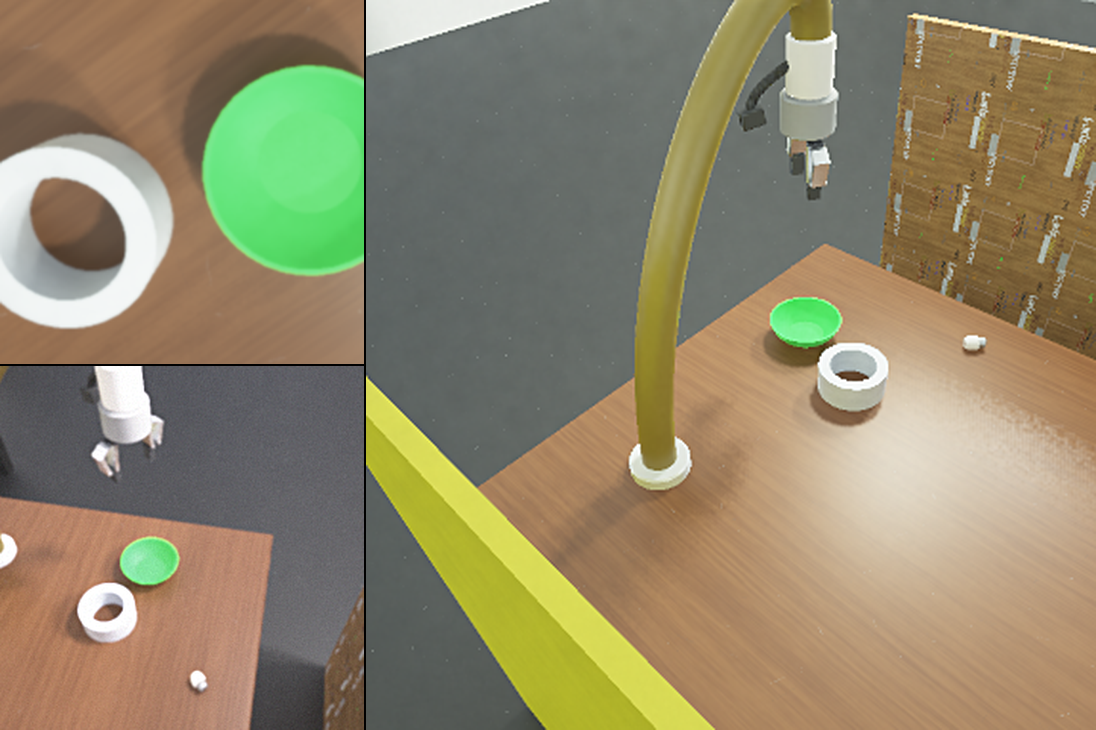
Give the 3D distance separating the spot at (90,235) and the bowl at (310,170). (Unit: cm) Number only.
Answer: 15.2
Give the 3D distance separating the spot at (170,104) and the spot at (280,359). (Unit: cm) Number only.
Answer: 19.0
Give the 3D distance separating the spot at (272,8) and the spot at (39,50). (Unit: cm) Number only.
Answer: 14.6
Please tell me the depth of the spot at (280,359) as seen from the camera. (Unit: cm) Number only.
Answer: 43.6
